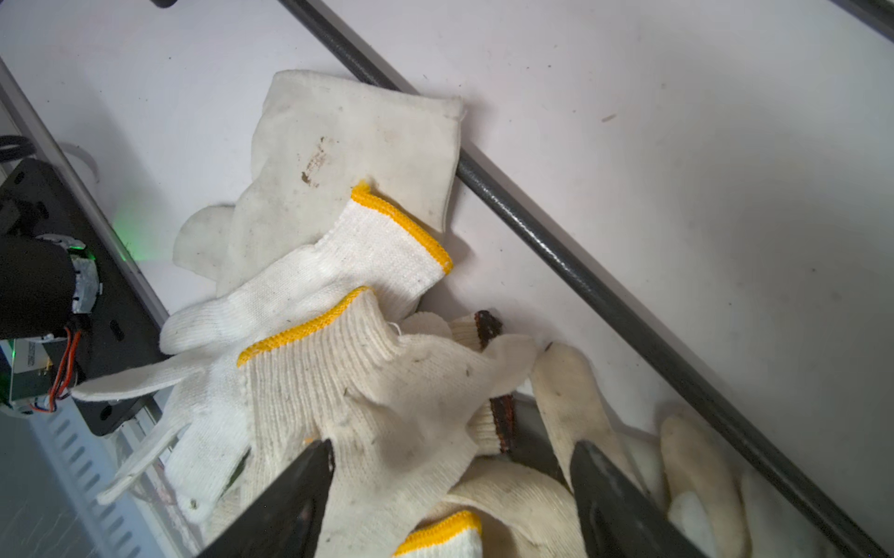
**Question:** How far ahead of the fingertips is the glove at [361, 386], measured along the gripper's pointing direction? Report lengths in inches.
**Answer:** 1.5 in.

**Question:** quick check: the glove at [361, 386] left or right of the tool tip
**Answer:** Left.

